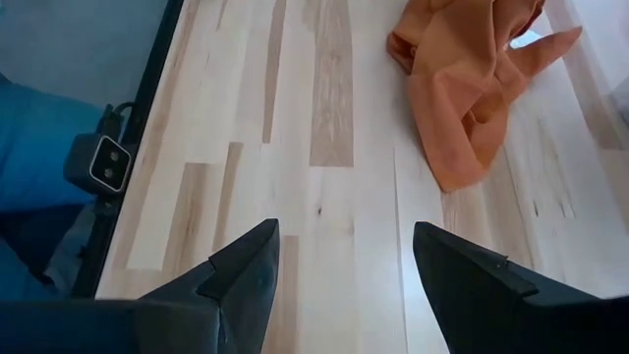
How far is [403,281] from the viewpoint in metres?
0.286

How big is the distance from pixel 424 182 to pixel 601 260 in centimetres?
17.4

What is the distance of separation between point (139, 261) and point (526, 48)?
47.8 cm

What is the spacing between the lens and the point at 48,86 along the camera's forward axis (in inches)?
55.55

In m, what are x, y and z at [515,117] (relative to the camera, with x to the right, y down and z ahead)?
(0.225, -0.069, 0.360)

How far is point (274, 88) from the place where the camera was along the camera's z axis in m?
0.376

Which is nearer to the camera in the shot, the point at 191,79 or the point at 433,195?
the point at 433,195

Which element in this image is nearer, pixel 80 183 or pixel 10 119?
pixel 80 183

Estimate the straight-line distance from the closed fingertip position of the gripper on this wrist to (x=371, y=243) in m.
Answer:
0.200

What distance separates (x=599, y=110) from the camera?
36.3cm

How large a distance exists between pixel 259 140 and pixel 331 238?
0.132 meters

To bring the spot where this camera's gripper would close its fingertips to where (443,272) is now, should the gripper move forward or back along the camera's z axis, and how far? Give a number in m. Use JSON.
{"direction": "back", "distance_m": 0.024}

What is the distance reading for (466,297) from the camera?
0.075m

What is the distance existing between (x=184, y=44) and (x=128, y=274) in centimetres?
28.5

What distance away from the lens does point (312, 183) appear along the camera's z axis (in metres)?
0.326

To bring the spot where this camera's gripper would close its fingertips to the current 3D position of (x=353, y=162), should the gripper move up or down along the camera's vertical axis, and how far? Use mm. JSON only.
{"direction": "up", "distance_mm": 35}

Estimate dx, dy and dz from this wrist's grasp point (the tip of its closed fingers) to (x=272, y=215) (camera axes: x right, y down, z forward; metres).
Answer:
(-0.055, 0.018, 0.203)

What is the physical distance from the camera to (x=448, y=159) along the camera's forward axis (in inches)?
12.63

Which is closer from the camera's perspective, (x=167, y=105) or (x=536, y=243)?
(x=536, y=243)

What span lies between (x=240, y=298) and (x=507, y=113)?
35.9 cm

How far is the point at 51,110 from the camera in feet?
1.956

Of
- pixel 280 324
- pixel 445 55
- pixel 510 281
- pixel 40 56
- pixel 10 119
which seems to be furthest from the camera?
pixel 40 56

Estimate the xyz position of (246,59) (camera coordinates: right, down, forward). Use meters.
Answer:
(-0.090, -0.148, 0.396)

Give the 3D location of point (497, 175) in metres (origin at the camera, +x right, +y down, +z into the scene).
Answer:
(0.187, -0.003, 0.330)

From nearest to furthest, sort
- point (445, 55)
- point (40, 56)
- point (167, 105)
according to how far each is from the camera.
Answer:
point (445, 55), point (167, 105), point (40, 56)

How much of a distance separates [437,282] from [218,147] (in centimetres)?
29.7

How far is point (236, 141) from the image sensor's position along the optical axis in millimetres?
347
